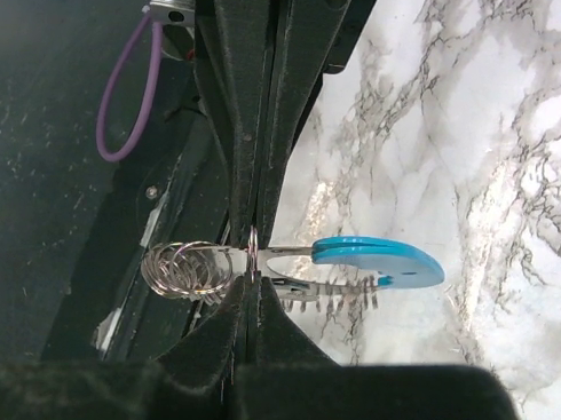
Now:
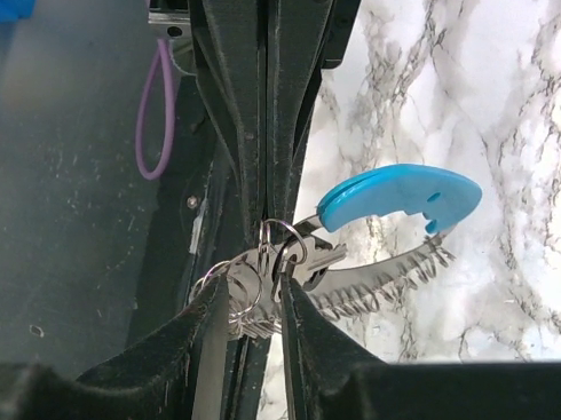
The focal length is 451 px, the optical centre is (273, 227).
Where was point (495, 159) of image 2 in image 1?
[464, 212]
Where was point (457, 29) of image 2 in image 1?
[449, 78]
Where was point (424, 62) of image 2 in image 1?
[412, 103]
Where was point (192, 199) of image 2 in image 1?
[152, 190]
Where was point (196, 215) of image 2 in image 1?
[153, 207]
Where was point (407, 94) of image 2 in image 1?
[391, 130]
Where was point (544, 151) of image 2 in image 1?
[509, 214]
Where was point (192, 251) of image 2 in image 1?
[143, 244]
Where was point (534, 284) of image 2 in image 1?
[480, 337]
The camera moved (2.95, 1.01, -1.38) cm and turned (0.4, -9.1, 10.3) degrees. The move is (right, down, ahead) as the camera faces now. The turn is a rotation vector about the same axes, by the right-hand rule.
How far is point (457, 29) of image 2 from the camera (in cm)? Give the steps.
Same point in image 1: (449, 78)
Lens distortion: small
With the camera's turn undone = (449, 78) rotated by (-0.4, 9.1, -10.3) degrees = (504, 33)
Disparity in x = 504 − 457 = 47 px
Pixels from centre = 504 − 273 = 231 px
Depth = (focal length × move right − pixels from centre × move ahead) / disparity = (451 × 2.95 − 231 × (-1.38)) / 47 = (1330.45 − (-318.78)) / 47 = 1649.23 / 47 = 35.1 cm
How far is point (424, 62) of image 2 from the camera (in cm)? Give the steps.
Same point in image 1: (412, 103)
Lens distortion: small
With the camera's turn undone = (412, 103) rotated by (-0.4, 9.1, -10.3) degrees = (468, 68)
Disparity in x = 468 − 424 = 44 px
Pixels from centre = 468 − 273 = 195 px
Depth = (focal length × move right − pixels from centre × move ahead) / disparity = (451 × 2.95 − 195 × (-1.38)) / 44 = (1330.45 − (-269.1)) / 44 = 1599.55 / 44 = 36.4 cm
